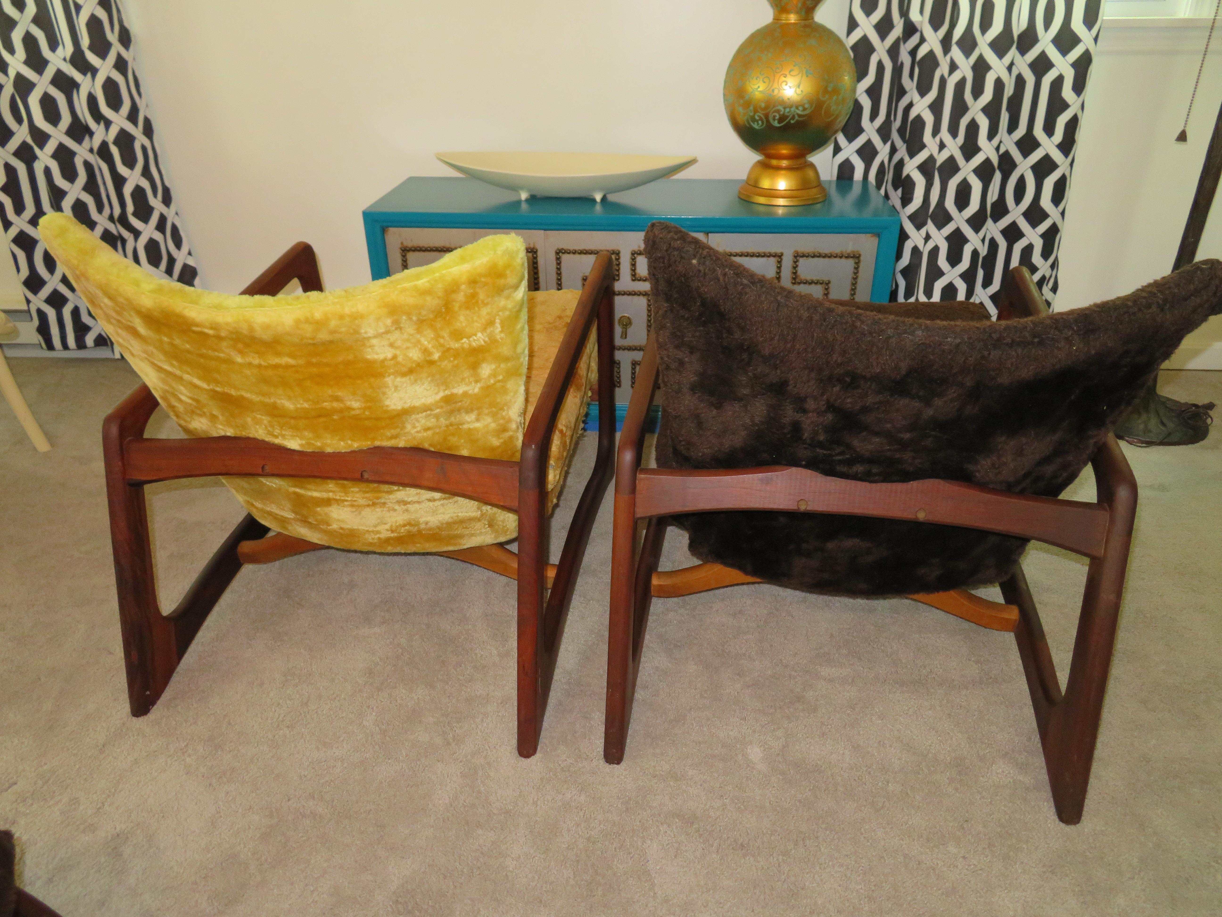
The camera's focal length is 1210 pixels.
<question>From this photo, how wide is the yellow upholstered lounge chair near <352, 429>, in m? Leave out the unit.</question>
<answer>0.74</answer>
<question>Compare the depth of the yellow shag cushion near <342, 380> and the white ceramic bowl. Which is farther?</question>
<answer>white ceramic bowl</answer>
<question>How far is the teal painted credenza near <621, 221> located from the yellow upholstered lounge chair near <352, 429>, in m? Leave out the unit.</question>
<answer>1.07</answer>
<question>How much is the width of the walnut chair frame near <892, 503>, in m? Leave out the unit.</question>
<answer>0.75</answer>
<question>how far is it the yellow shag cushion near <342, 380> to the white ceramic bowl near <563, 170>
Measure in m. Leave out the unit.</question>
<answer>1.25</answer>
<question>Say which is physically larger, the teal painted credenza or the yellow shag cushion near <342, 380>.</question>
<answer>teal painted credenza</answer>
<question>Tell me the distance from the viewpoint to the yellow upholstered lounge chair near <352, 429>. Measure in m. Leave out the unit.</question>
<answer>1.81</answer>
